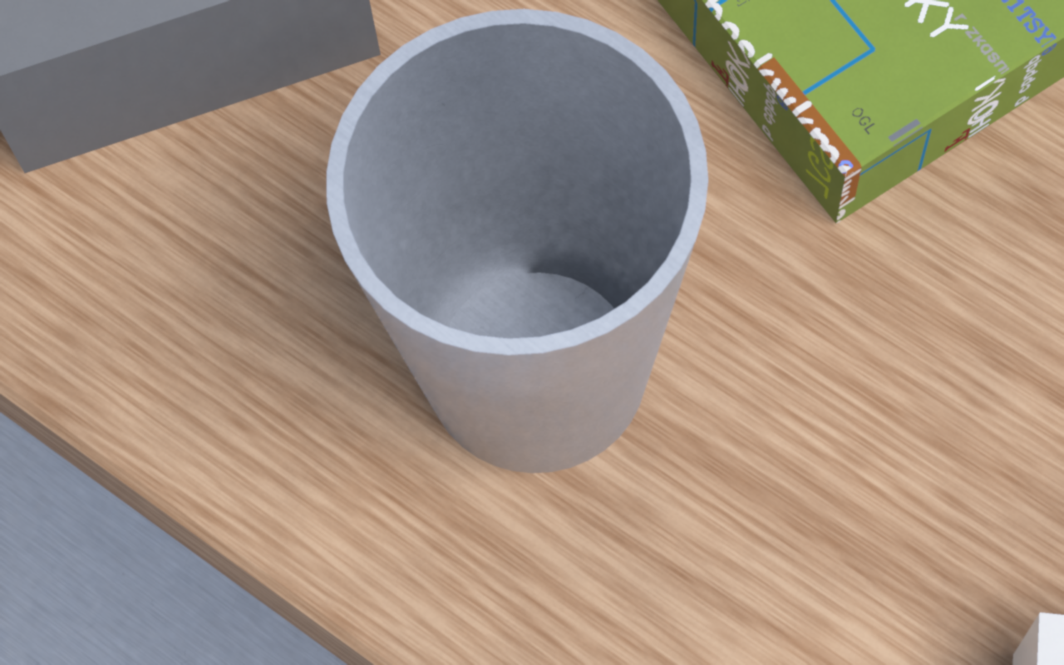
**Which has the larger depth value, the surface at column 251, row 276 or the surface at column 485, row 95? Tell me briefly.**
My answer is the surface at column 251, row 276.

**Let me know whether the cup located at column 521, row 225 is farther from the camera than 20 centimetres.**
Yes.

**How far is the surface at column 850, row 363 from where the picture was taken? Tell me briefly.**
Estimated at 50.1 centimetres.

**How far back from the lens is the surface at column 409, row 558? Tell me briefly.**
It's 48.9 centimetres away.

**Report the depth value at the surface at column 334, row 587. Tell me briefly.**
48.7 centimetres, roughly.

